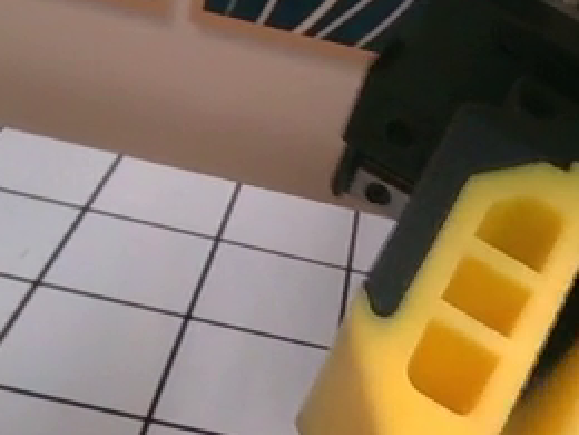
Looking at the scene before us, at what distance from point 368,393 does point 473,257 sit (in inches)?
0.96

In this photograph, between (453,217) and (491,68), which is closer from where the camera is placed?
(453,217)

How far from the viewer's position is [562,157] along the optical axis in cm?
13.2

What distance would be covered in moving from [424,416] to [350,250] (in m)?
0.572

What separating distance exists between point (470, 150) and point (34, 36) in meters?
0.708

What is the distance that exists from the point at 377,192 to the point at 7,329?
401 millimetres

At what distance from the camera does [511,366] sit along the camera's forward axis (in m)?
0.117

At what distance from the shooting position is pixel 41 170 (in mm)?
701

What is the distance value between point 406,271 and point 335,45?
0.639 meters

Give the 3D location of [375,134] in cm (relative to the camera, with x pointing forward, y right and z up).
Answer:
(17.3, 1.7, 1.6)

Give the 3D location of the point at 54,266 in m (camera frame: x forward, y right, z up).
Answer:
(0.598, -0.156, -0.034)

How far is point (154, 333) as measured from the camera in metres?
0.556

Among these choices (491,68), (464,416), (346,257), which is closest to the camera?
(464,416)

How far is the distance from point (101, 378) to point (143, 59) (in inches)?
13.60

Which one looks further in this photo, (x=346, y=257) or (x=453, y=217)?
(x=346, y=257)

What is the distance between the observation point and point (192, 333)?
0.563 m

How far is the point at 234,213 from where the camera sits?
0.701 metres

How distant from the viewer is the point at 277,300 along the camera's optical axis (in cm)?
61.1

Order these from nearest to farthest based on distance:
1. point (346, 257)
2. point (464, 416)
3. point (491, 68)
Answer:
point (464, 416), point (491, 68), point (346, 257)

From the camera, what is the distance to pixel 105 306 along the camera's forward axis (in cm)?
57.2

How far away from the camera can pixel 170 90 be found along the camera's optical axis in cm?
78.4

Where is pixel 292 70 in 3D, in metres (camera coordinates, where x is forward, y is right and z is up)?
(0.762, 0.004, 0.121)
